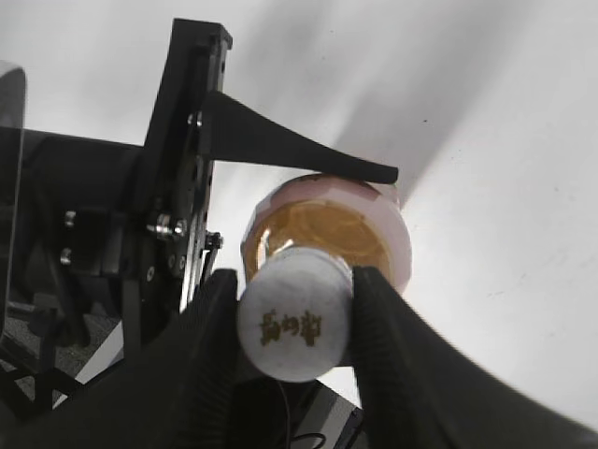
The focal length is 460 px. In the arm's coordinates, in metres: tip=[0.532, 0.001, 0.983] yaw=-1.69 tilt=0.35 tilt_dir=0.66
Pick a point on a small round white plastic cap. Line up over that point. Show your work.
Small round white plastic cap: at (293, 325)
Where the gripper would land: (296, 303)
Error right in the image ≈ 0.002 m
Error up in the image ≈ -0.001 m
Image right, in the arm's axes = (cos(yaw), sin(yaw)) = (cos(-1.69), sin(-1.69)) = (-0.119, -0.993)
Image up, in the arm's axes = (-sin(yaw), cos(yaw)) = (0.993, -0.119)
Move = error right × image right + error up × image up = 0.002 × (-0.119, -0.993) + (-0.001) × (0.993, -0.119) = (-0.001, -0.002) m
Target = tip + move = (0.532, 0.001) + (-0.001, -0.002) = (0.531, -0.001) m
Length of the move = √((-0.001)² + (-0.002)²) = 0.002 m
Lined up to begin with (within 0.02 m)? 0.002 < 0.02, so yes
